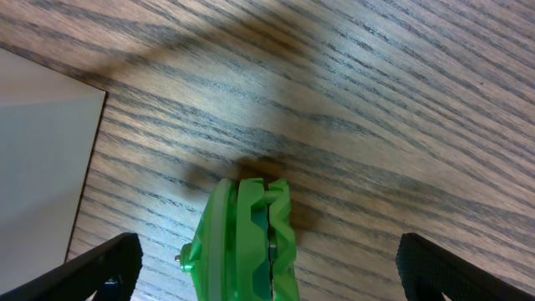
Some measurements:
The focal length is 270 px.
Euclidean distance to the green toy at <238, 255> from fingertips:
0.029 m
